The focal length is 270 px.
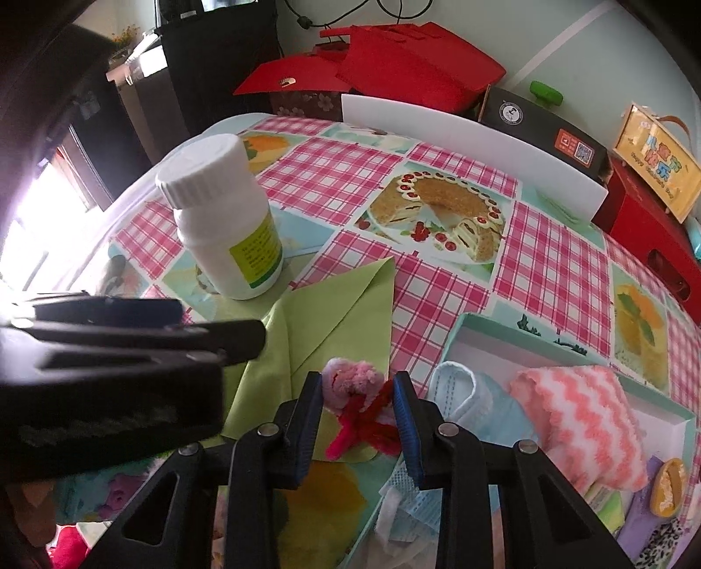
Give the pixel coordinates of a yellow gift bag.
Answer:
(657, 162)

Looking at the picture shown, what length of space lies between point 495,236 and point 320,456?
20.4 cm

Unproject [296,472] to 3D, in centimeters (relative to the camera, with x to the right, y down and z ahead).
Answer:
(-1.6, 4.5, 6.3)

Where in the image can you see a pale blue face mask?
[469, 394]

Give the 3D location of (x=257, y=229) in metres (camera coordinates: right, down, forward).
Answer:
(-0.053, -0.043, 0.136)

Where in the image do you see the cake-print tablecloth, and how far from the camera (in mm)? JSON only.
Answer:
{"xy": [548, 263], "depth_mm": 181}

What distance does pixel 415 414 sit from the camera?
0.087 m

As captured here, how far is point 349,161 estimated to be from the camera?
0.810 feet

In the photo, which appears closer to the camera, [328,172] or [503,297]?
[503,297]

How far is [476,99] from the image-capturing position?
240 mm

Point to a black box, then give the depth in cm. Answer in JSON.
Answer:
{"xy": [548, 127], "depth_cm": 20.6}

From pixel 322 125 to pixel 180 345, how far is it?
1.124 ft

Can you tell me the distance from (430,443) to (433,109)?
1.236 ft

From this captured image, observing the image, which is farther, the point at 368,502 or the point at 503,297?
the point at 503,297

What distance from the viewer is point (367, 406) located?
0.116 metres

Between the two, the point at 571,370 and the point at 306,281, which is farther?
the point at 306,281

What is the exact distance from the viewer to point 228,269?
143 millimetres

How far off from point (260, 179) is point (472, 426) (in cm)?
27.4

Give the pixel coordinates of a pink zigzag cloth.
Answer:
(578,420)

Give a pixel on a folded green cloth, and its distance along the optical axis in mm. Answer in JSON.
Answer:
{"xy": [333, 320], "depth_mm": 162}

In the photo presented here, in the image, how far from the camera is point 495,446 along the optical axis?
0.230 feet

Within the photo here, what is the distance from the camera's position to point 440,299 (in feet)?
0.558

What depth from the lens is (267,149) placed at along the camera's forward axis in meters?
0.273
